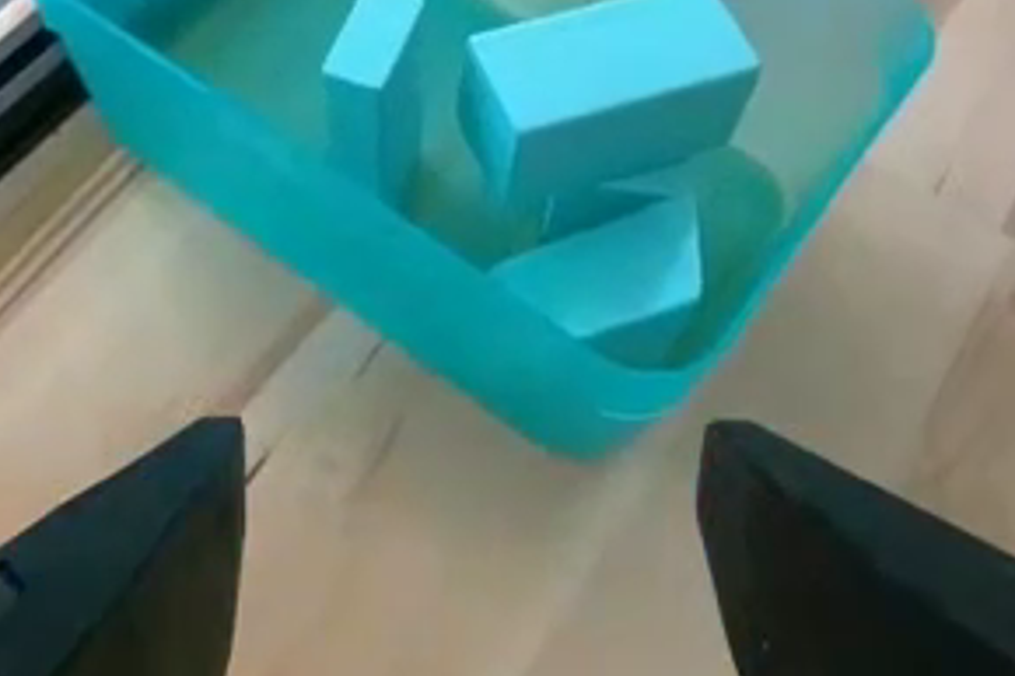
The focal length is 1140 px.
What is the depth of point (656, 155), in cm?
26.5
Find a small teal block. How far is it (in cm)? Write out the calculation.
Location: (610, 82)
Edges: (468, 132), (749, 46)
Size in pixels = √((749 − 468)² + (132 − 46)²) = 294 px
True size ≈ 6.5 cm
Depth = focal length × true size ÷ size in pixels = 1140 × 6.5 ÷ 294 = 25.2 cm
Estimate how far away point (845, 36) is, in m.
0.276
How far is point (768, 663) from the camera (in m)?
0.091
